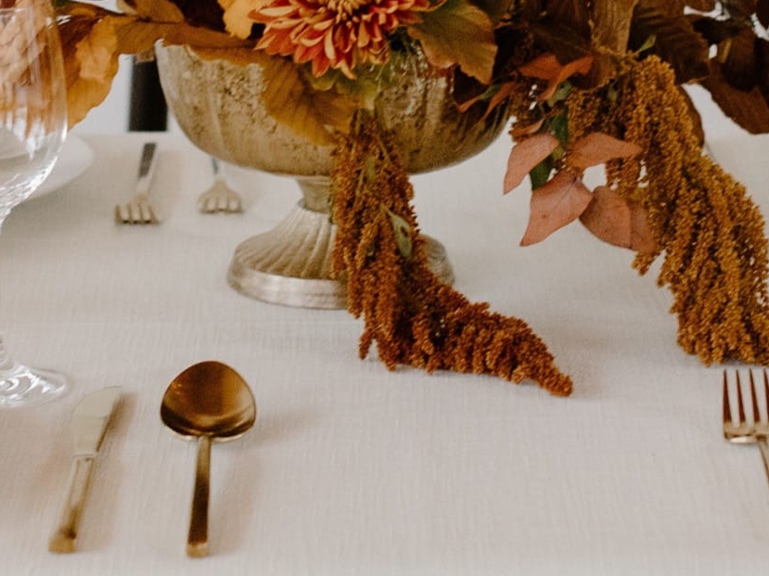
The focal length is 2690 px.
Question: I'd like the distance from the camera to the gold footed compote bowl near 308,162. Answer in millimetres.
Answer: 1486 mm.

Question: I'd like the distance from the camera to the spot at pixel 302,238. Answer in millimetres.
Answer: 1536 mm.

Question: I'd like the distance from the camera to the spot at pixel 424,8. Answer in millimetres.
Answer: 1354 mm.

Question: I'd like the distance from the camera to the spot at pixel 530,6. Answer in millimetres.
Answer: 1422 mm.

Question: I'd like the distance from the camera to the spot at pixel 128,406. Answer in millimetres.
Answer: 1361 mm.

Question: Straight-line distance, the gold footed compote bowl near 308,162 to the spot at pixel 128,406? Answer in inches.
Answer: 7.6 in.

